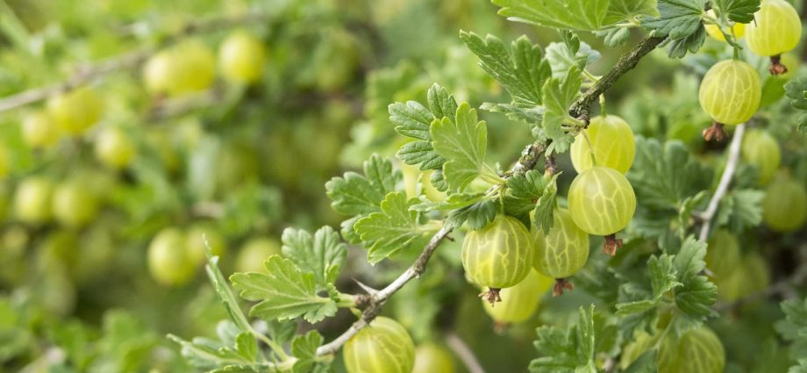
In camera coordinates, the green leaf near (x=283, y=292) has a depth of 28.6 cm.
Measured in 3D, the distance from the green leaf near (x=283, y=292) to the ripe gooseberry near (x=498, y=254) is 5.9 cm.
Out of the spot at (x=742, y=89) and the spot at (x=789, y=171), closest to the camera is the spot at (x=742, y=89).
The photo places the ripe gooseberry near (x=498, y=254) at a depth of 26.8 cm.
